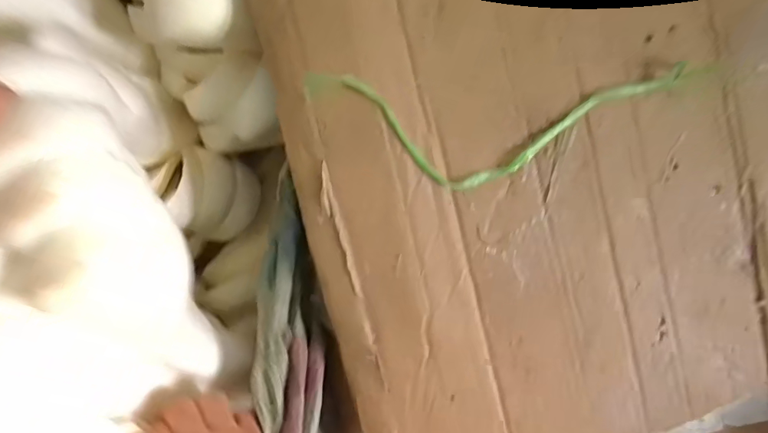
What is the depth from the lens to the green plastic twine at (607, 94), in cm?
35.9
